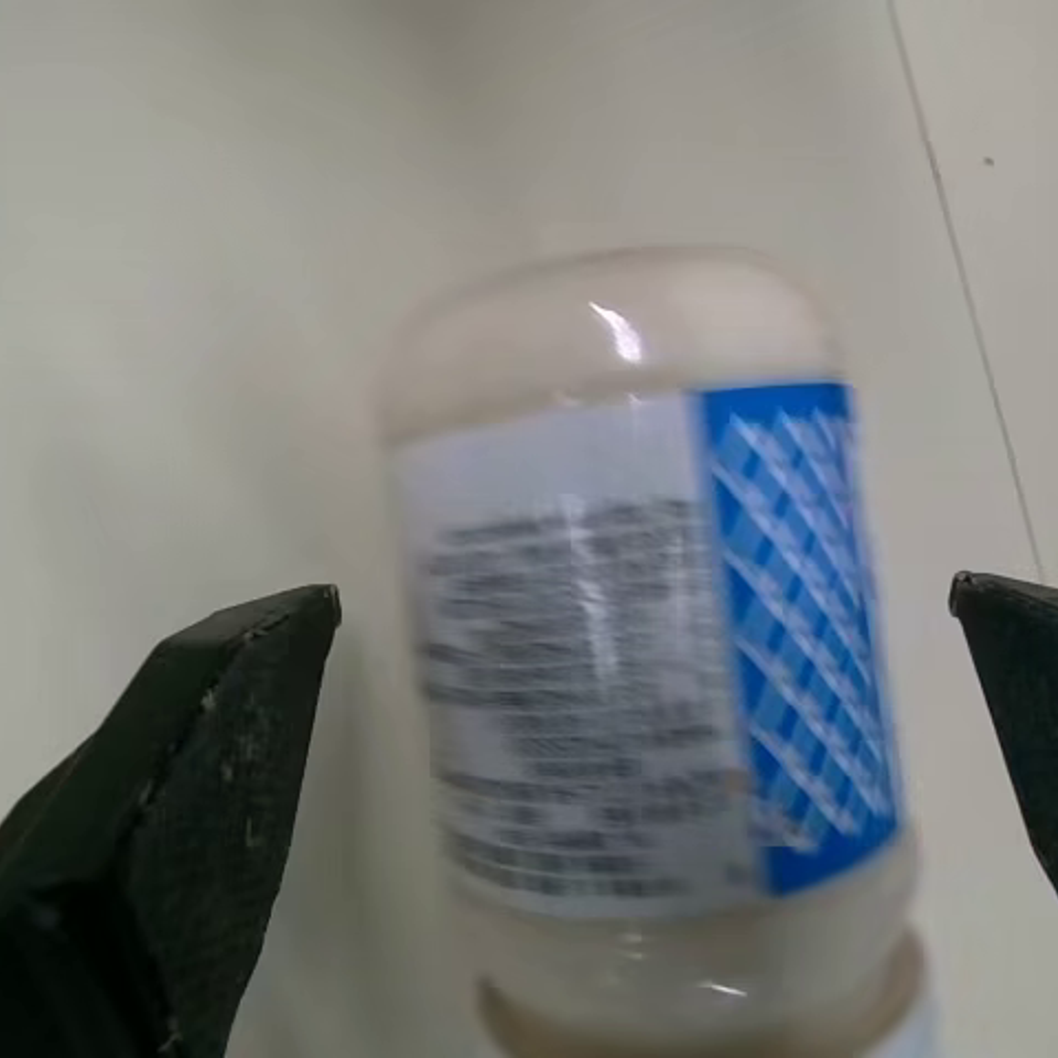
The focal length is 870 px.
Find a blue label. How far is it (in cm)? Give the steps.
Pixel: (787, 545)
Endpoints: (769, 385), (830, 875)
Span in the image = sqrt((830 - 769)^2 + (875 - 385)^2) = 494 px
Real span: about 4.6 cm
Distance = focal length * real span / span in the image = 870 * 4.6 / 494 = 8.1 cm
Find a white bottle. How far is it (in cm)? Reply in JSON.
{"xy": [622, 439], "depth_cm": 7.5}
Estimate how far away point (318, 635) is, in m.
0.091
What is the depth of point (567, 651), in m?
0.076
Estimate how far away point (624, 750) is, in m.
0.075
